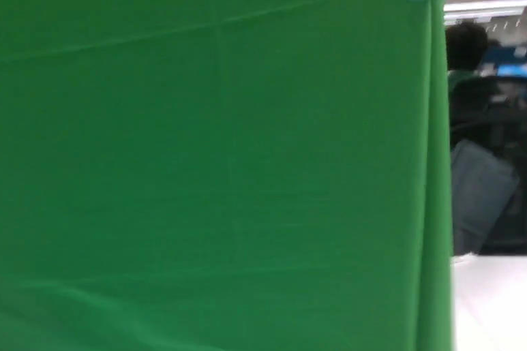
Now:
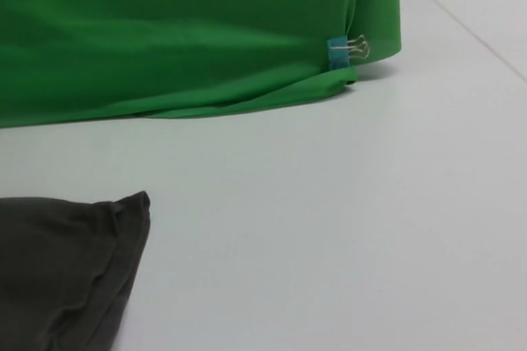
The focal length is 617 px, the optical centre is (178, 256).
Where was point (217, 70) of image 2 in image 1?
out of view
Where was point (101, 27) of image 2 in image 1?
[184, 348]
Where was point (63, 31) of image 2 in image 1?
[151, 347]
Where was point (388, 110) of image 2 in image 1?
out of view
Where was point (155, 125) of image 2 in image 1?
out of view
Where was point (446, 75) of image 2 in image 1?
out of view
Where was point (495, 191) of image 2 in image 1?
out of view
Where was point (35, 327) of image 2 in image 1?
out of view
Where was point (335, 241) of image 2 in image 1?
out of view
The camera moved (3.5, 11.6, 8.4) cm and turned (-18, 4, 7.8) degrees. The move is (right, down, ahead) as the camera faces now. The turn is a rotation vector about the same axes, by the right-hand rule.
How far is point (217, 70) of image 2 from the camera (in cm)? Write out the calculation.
Match in image 1: out of view, so can't triangulate
Estimated depth: about 64.2 cm
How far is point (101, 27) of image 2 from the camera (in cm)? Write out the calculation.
Match in image 1: (184, 348)
Lens distortion: small
With the camera's turn undone = (184, 348) rotated by (18, -4, -7.8) degrees = (140, 154)
Shift in y = 154 - 27 = 127 px
Pixels from centre = 154 - 256 = -102 px
Depth = (focal length * move down - pixels from centre * move ahead) / shift = (617 * 11.6 - (-102) * 8.4) / 127 = (7157.2 - (-856.8)) / 127 = 8014 / 127 = 63.1 cm
